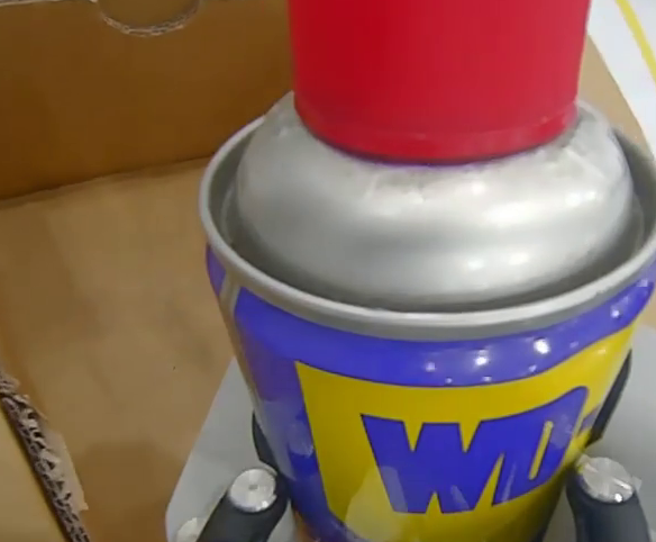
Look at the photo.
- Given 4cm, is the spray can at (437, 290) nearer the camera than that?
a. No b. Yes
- a.
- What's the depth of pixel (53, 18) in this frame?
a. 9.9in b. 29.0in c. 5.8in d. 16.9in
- a.
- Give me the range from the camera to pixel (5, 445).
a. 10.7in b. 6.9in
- b.
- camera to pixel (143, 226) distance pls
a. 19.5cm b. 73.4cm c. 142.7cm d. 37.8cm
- d.
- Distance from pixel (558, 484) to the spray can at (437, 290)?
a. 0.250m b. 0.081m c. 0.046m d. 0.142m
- c.
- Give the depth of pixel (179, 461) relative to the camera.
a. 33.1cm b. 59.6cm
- a.
